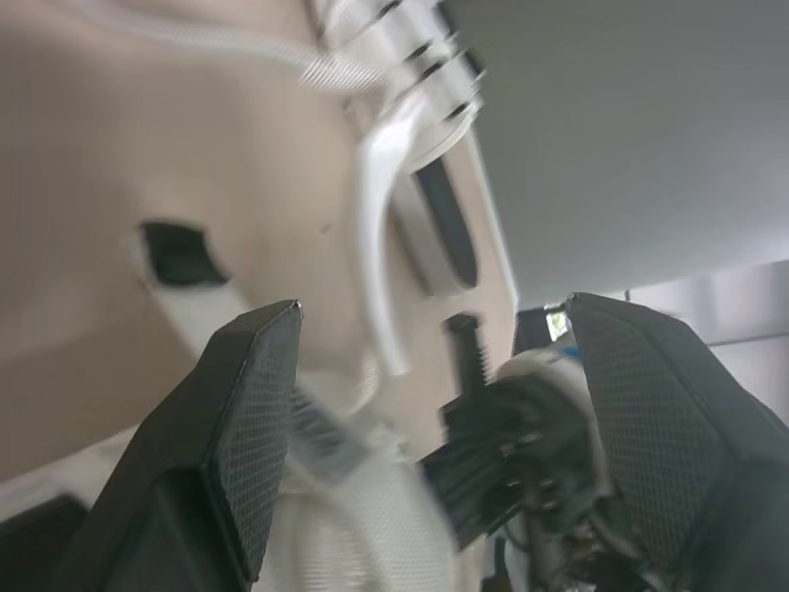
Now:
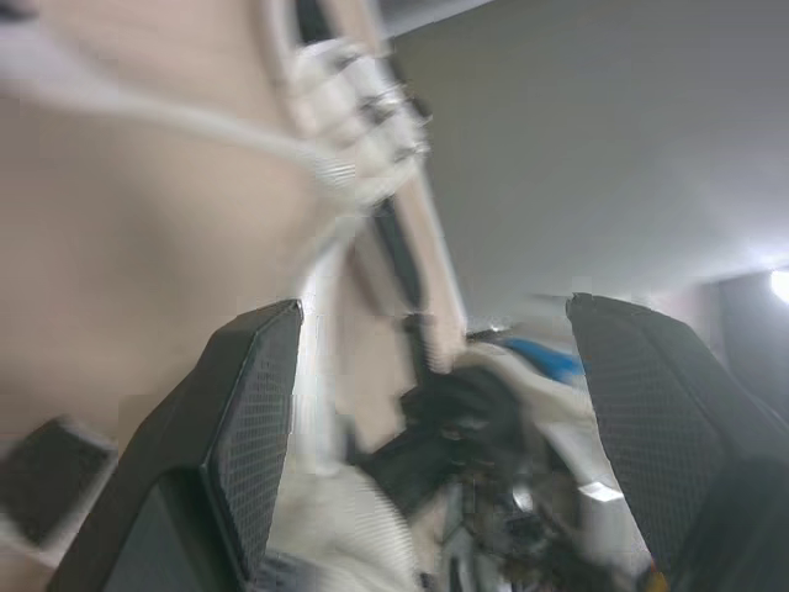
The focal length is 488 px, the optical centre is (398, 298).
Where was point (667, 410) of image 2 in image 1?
on the gripper
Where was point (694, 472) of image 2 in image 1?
on the gripper
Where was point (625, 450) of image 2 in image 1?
on the gripper
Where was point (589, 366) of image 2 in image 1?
on the gripper
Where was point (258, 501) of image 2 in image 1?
on the gripper
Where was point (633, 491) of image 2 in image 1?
on the gripper
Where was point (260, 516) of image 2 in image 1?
on the gripper
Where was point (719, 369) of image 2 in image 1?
on the gripper
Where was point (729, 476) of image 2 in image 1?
on the gripper
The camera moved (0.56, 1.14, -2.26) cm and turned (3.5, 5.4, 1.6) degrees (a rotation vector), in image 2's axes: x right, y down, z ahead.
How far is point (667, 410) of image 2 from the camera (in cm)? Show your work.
Same point in image 1: it moves with the camera, so can't triangulate
Estimated depth ~ 6.9 cm
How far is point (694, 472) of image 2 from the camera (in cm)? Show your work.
Same point in image 1: it moves with the camera, so can't triangulate
Estimated depth ~ 6.3 cm
